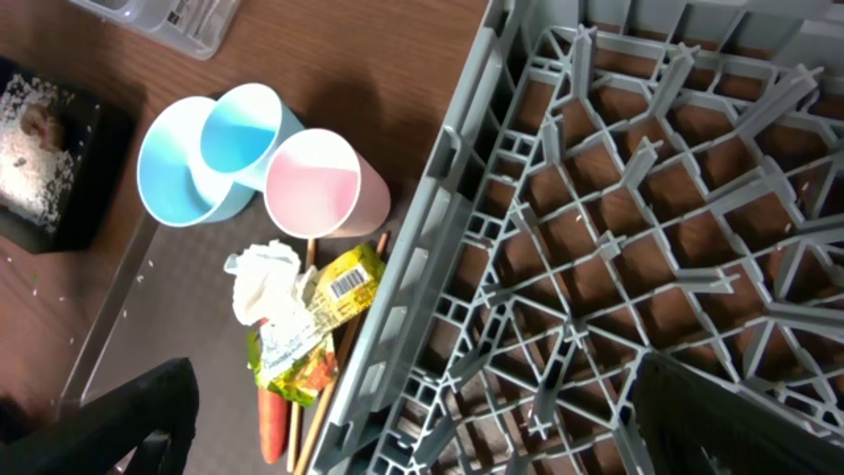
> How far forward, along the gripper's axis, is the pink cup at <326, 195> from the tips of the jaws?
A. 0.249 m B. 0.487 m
A
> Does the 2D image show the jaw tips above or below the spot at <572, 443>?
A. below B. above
B
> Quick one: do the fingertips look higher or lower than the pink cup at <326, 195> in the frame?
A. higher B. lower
B
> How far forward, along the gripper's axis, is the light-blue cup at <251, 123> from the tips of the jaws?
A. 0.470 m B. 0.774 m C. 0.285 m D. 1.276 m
C
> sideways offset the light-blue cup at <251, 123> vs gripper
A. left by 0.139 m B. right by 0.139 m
A
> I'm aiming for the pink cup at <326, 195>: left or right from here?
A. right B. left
B
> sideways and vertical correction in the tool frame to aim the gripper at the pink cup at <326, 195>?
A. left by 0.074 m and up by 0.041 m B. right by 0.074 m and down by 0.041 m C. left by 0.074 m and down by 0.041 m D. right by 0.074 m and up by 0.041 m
C
